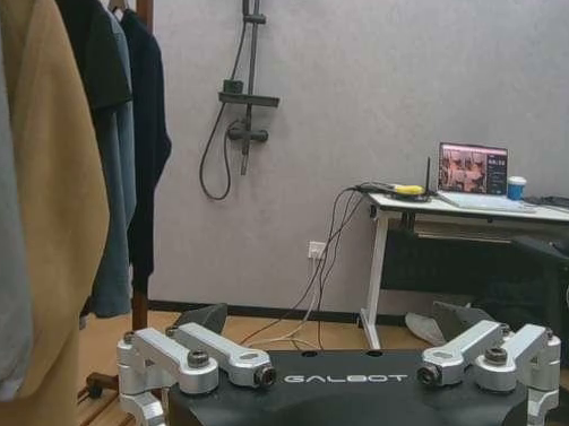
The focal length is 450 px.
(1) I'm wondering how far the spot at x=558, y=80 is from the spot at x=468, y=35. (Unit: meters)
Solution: 0.52
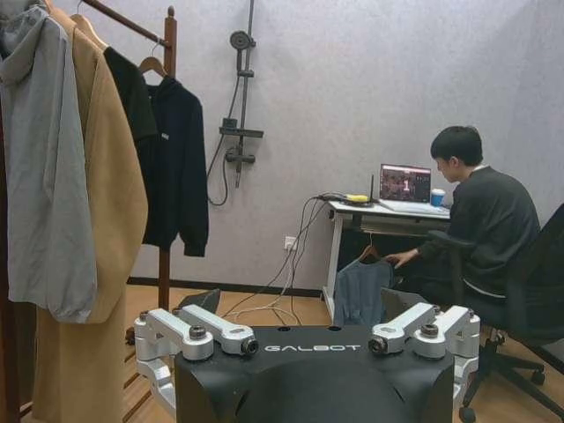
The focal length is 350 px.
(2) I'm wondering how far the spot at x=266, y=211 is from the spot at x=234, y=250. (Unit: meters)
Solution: 0.36
